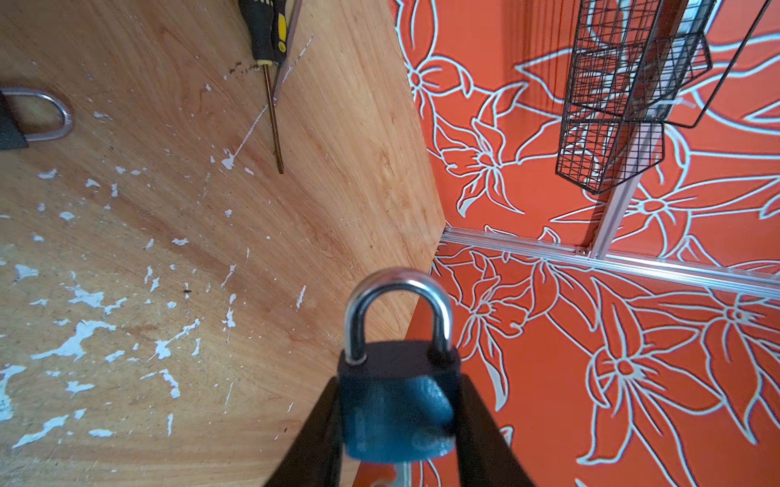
[request] Work out how long the blue padlock is. In mm, please. Just the number.
[reply] 59
[request] Quick one: depth of the blue padlock? In mm, please. Just the number.
[reply] 79
[request] What's the z-distance of the silver shackle at (396,278) from the camera? In mm, please. Just the number.
[reply] 75
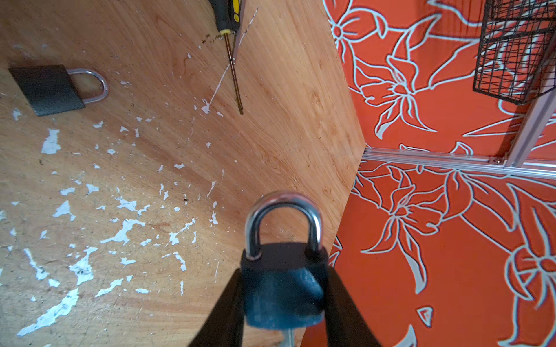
[request] Quick one: depth of the silver shackle? In mm, please. Just the number.
[reply] 74
[request] What's the z-distance of the blue padlock from the camera? In mm, please. Just the number.
[reply] 79
